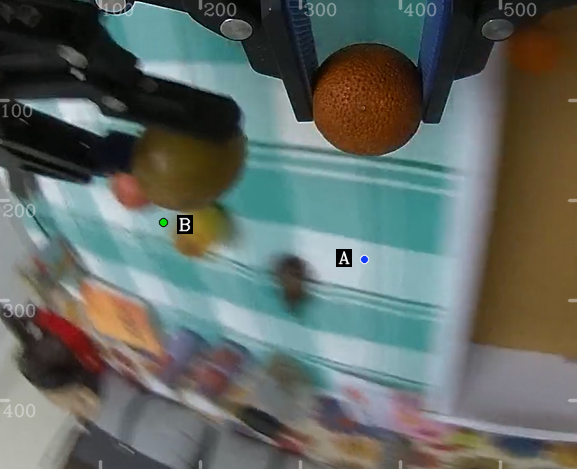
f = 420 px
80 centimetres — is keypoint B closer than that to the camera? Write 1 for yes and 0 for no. 1
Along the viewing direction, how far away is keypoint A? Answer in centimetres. 43.6 centimetres
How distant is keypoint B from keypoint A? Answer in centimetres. 28.2 centimetres
